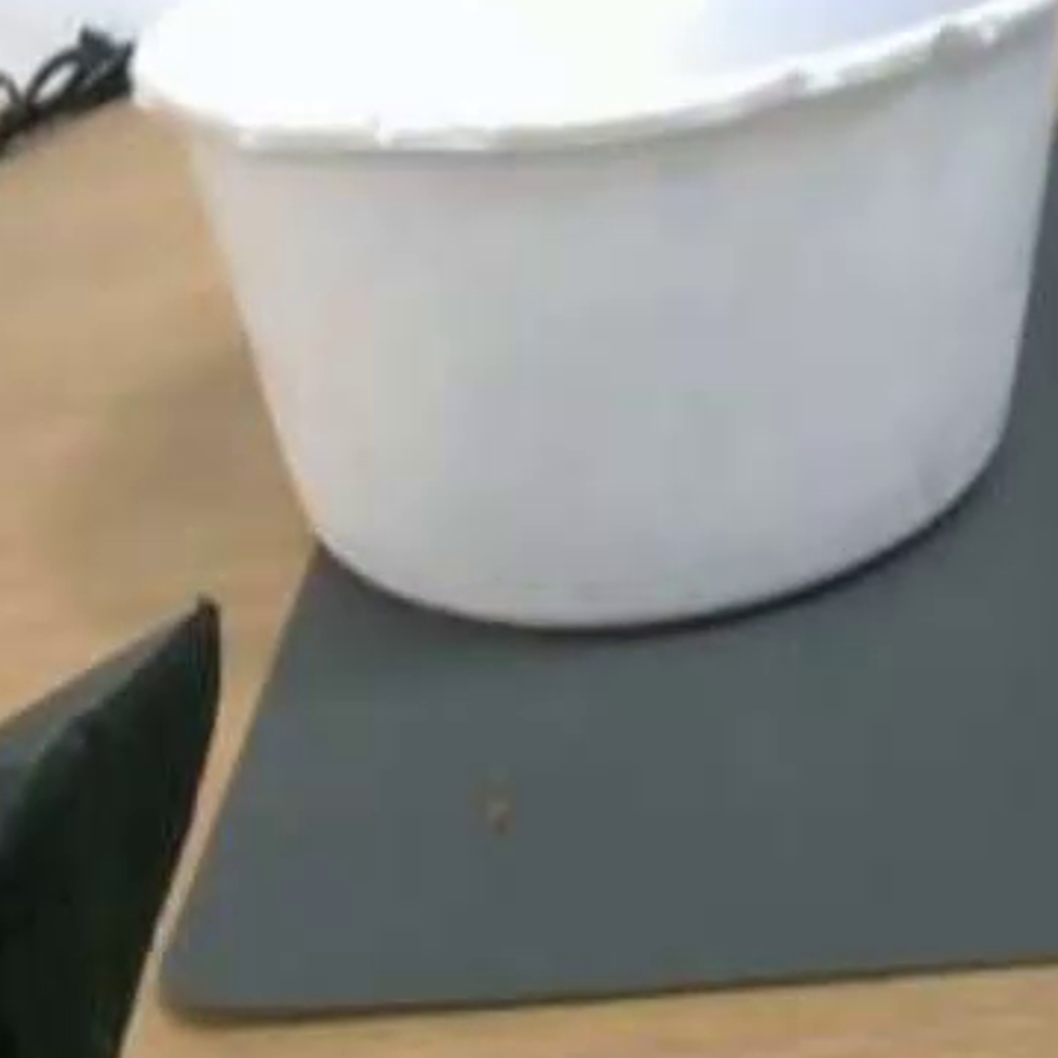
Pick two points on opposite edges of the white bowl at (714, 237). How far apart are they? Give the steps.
Actual size ≈ 17.9 cm
Edges: (243, 316), (1040, 183)
Size in pixels = √((1040 − 243)² + (316 − 183)²) = 808 px
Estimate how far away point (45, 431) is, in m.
0.454
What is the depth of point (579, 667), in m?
0.323
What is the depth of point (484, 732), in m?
0.310
